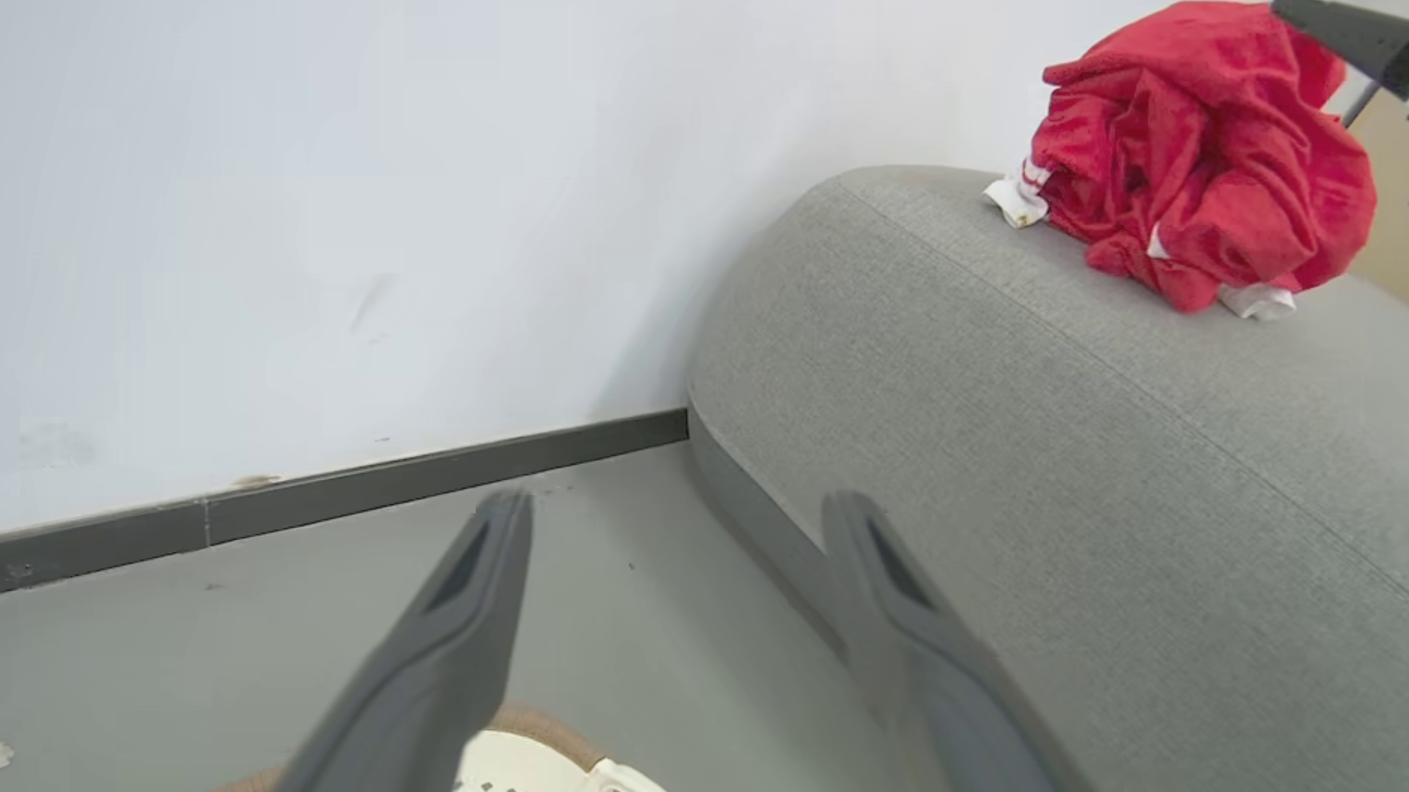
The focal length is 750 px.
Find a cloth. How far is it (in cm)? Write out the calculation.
Pixel: (1195, 161)
Edges: (1046, 70), (1367, 230)
Span in pixels = sqrt((1367 - 1046)^2 + (230 - 70)^2) = 359 px
True span: about 19.9 cm
Depth = focal length * true span / span in pixels = 750 * 19.9 / 359 = 41.6 cm
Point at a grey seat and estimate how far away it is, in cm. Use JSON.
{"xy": [1214, 501], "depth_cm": 36.3}
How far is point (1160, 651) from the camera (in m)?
0.378
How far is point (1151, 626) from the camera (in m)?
0.380
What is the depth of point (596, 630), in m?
0.555
